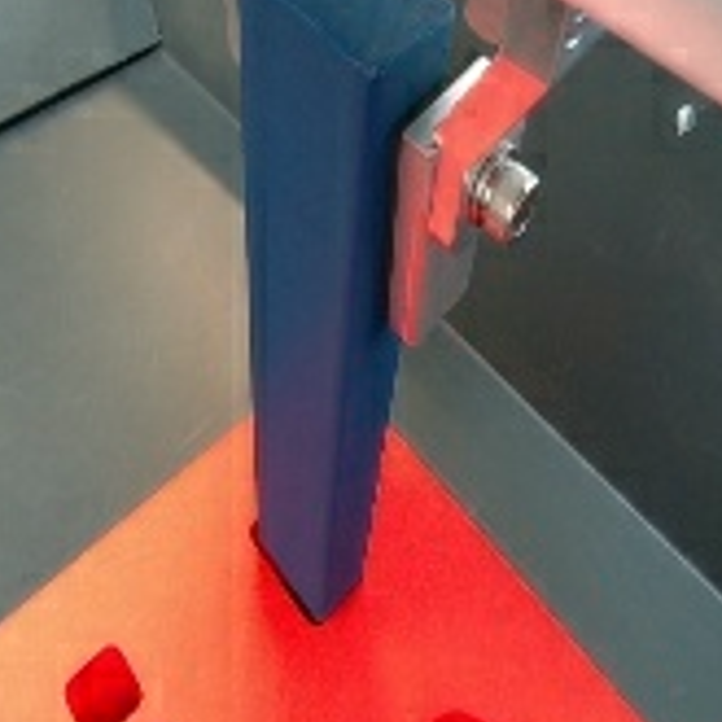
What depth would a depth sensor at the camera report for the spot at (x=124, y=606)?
0.21 m.
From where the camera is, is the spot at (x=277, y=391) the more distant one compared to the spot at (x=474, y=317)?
No.
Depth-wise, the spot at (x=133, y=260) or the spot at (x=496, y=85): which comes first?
The spot at (x=496, y=85).
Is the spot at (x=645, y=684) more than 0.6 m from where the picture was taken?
No.
